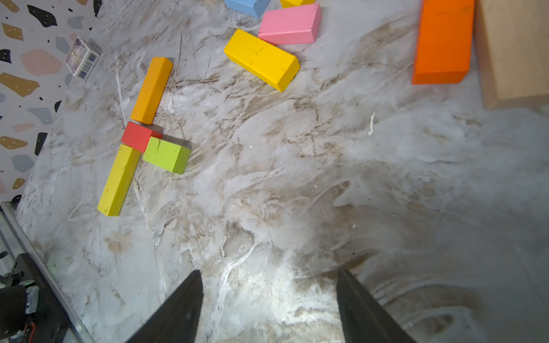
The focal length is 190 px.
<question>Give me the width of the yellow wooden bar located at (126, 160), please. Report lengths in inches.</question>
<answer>My estimate is 1.2in.</answer>
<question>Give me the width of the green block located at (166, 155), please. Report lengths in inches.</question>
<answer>My estimate is 1.2in.</answer>
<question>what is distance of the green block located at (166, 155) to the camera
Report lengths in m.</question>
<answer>Close to 0.225m.</answer>
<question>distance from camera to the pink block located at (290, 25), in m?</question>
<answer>0.188m or so.</answer>
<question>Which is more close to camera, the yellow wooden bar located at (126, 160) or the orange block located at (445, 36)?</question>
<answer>Going with the orange block.</answer>
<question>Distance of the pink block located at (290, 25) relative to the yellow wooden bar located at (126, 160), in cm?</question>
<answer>I get 25.3cm.</answer>
